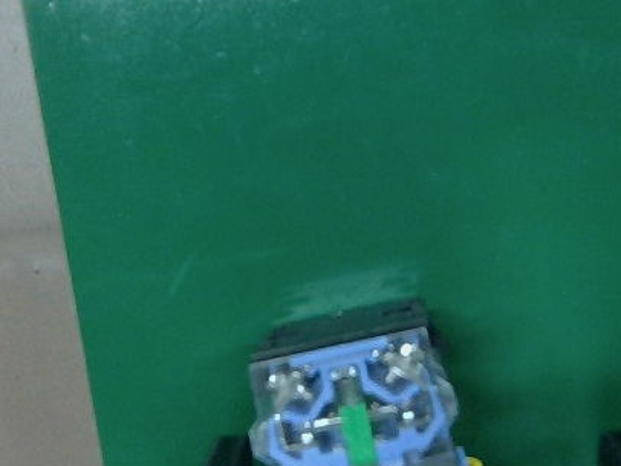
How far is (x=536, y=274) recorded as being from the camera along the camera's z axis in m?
0.140

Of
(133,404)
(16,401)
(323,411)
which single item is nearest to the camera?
(323,411)

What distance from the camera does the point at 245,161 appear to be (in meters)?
0.144

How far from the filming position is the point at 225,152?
14.4 centimetres

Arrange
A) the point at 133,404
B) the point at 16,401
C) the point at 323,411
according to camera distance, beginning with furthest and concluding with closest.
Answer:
the point at 16,401, the point at 133,404, the point at 323,411

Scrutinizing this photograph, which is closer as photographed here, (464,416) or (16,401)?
(464,416)

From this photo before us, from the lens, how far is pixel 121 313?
15.1cm

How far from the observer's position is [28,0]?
0.474 feet

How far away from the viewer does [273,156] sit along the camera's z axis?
0.470ft

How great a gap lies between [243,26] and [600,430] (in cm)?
11.0

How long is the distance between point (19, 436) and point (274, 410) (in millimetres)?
145

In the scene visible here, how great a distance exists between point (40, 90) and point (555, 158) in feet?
0.342

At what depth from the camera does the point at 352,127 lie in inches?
5.53

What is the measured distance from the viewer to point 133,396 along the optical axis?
153 millimetres

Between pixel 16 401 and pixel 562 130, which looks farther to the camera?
pixel 16 401

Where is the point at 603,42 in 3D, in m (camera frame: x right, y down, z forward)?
(0.057, -0.037, 0.132)

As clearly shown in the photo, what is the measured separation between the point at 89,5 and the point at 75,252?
5.0 centimetres

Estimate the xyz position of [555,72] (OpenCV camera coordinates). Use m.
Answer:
(0.048, -0.032, 0.134)

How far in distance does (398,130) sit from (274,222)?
31 mm

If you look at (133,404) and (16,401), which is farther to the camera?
(16,401)

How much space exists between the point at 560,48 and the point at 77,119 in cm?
9.8

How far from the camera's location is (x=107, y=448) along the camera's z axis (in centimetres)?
15.6

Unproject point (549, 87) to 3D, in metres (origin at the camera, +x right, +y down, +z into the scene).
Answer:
(0.047, -0.029, 0.135)
